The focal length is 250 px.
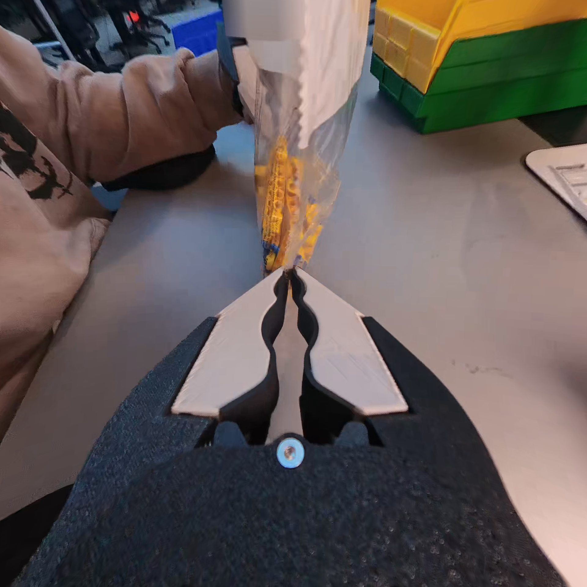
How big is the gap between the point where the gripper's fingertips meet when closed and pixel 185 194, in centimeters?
26.7

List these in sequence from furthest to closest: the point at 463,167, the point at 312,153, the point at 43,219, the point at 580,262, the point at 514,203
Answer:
the point at 463,167, the point at 514,203, the point at 43,219, the point at 580,262, the point at 312,153

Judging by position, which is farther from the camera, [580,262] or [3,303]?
[580,262]

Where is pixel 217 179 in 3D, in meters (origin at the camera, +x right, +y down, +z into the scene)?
(-0.109, -0.164, 0.352)

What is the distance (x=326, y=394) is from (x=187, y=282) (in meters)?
0.222

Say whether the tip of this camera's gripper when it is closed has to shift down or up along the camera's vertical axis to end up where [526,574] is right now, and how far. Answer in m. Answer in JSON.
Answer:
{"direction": "down", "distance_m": 0.058}

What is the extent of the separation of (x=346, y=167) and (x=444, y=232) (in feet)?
0.525

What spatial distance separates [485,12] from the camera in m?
0.257

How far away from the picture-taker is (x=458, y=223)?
262 millimetres

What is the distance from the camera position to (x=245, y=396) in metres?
0.067

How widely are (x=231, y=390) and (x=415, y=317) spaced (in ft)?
0.607

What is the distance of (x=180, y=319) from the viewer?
0.750 ft

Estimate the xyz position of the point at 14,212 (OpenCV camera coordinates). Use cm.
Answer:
(-25.6, -7.4, 22.6)

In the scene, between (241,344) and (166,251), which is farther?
(166,251)

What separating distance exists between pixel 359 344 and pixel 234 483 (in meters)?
0.053

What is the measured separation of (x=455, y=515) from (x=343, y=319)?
0.196 ft

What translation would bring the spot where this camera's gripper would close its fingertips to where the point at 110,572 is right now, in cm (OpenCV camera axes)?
(-2.8, 5.7, -11.5)

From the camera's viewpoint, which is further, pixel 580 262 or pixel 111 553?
pixel 580 262

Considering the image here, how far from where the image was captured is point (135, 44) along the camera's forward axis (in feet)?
11.985

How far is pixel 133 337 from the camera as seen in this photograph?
0.222 meters

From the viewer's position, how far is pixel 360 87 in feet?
1.574

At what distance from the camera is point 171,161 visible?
1.131 feet

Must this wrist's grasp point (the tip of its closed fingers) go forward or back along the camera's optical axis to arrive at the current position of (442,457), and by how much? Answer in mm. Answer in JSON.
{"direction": "back", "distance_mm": 98}

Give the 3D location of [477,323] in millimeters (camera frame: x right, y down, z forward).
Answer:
(149, 24, 200)

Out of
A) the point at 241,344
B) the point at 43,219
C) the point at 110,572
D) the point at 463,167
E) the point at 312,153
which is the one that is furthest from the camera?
the point at 463,167

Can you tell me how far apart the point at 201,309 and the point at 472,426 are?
21.6 centimetres

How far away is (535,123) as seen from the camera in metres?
0.352
